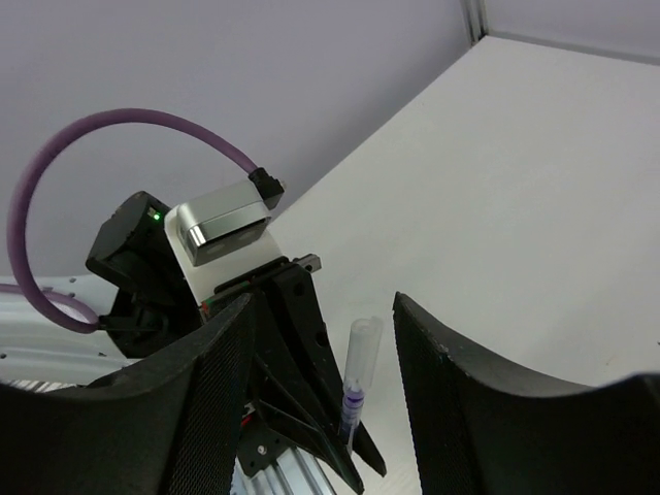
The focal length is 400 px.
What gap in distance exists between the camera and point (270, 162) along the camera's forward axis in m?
0.754

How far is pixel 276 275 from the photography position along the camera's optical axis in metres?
0.238

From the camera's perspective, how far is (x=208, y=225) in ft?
0.633

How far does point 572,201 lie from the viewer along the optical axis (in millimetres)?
507

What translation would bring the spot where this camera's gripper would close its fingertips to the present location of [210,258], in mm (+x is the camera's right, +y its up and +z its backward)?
(-64, 15, -77)

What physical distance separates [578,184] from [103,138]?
0.662 m

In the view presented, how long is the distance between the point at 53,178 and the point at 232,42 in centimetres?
33.3

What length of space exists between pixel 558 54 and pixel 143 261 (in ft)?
2.409

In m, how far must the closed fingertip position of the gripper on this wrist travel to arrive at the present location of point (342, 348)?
0.400

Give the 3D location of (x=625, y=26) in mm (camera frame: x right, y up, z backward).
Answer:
(450, 336, -604)

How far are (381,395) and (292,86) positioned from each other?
1.716 ft

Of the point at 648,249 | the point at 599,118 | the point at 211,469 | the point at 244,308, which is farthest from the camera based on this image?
the point at 599,118

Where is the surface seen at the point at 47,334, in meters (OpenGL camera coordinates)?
(-0.237, -0.073, -0.338)

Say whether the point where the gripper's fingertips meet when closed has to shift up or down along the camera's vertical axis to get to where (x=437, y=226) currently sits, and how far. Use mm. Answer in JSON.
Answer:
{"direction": "up", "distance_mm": 53}

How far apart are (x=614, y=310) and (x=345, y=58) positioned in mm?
577

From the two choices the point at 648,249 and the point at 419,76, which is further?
the point at 419,76

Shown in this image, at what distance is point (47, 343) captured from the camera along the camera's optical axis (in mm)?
354

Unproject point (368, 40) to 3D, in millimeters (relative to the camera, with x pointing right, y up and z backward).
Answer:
(74, 379, -729)

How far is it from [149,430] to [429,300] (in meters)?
0.484

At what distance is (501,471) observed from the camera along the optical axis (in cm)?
6.2

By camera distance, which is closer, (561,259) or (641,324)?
(641,324)

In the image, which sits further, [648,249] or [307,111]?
[307,111]

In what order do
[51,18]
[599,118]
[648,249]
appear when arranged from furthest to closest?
[599,118], [51,18], [648,249]

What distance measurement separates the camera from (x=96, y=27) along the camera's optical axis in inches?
20.33

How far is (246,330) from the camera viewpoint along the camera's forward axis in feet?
0.436

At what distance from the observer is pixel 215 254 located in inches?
8.68

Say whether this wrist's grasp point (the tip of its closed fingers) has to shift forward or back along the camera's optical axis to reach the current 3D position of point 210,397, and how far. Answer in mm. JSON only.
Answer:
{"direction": "back", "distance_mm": 56}
